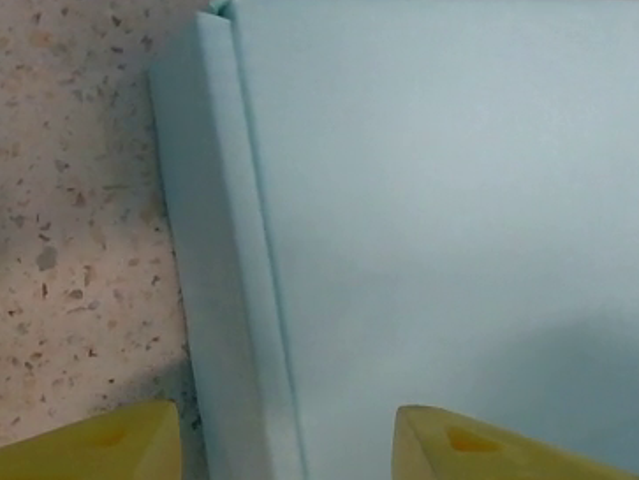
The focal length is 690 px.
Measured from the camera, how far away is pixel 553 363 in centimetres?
15.5

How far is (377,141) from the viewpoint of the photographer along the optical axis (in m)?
0.136

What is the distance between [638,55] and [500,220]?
0.063 metres

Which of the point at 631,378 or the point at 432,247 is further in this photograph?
the point at 631,378

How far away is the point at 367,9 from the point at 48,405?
4.18 inches

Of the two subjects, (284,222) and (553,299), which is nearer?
(284,222)

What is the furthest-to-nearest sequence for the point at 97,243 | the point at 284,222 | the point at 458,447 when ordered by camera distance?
the point at 97,243 > the point at 284,222 > the point at 458,447

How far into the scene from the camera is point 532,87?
0.156 meters

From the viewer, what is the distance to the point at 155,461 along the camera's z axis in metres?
0.080

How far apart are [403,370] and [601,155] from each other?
0.240 ft

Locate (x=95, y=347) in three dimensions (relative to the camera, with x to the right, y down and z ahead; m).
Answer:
(-0.049, 0.023, 0.150)

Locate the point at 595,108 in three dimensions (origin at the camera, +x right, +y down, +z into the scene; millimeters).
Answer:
(66, -32, 165)

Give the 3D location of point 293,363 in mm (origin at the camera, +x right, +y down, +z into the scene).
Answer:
(-5, 22, 126)

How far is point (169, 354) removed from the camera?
0.518 ft

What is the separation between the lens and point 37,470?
7.1 centimetres

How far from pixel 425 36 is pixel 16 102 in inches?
3.46

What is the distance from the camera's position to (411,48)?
0.463ft

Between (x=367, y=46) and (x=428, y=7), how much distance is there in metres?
0.019

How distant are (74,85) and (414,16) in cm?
7.5

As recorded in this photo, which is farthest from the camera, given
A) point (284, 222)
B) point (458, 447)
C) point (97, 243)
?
point (97, 243)

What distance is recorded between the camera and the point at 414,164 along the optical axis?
0.140 meters

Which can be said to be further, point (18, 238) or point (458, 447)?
point (18, 238)

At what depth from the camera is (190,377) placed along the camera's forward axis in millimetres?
161
